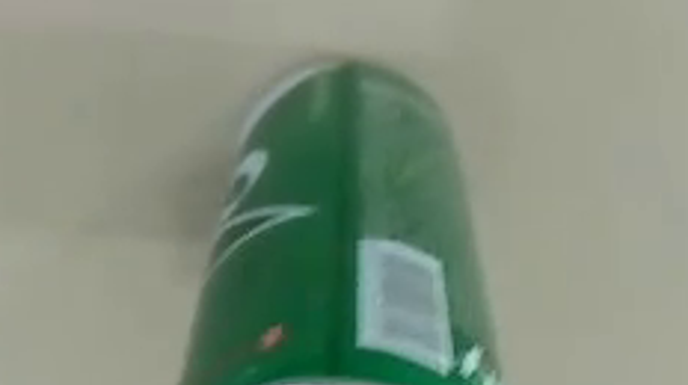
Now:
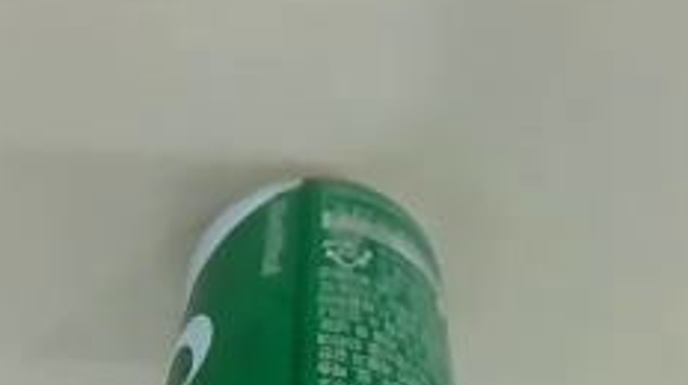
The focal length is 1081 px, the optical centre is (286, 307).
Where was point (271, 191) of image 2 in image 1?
[315, 69]
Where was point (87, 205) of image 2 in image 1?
[146, 89]
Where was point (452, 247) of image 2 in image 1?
[469, 137]
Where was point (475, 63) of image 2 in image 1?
out of view
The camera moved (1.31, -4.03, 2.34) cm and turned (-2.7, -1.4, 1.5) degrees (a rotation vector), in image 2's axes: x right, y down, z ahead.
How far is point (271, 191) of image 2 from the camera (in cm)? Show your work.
In image 1: (315, 69)
Lens distortion: small
With the camera's turn undone = (315, 69) rotated by (2.7, 1.4, -1.5) degrees = (335, 14)
Parallax in y = 14 − 191 = -177 px
Pixels from centre = 14 − 307 = -293 px
Depth = (focal length × move down − pixels from centre × move ahead) ÷ parallax = (1081 × (-4.03) − (-293) × 2.34) ÷ (-177) = (-4356.43 − (-685.62)) ÷ (-177) = -3670.81 ÷ (-177) = 20.7 cm
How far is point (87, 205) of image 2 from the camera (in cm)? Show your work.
In image 1: (146, 89)
Lens distortion: small
With the camera's turn undone = (146, 89) rotated by (2.7, 1.4, -1.5) degrees = (165, 40)
Parallax in y = 40 − 205 = -165 px
Pixels from centre = 40 − 307 = -267 px
Depth = (focal length × move down − pixels from centre × move ahead) ÷ parallax = (1081 × (-4.03) − (-267) × 2.34) ÷ (-165) = (-4356.43 − (-624.78)) ÷ (-165) = -3731.65 ÷ (-165) = 22.6 cm
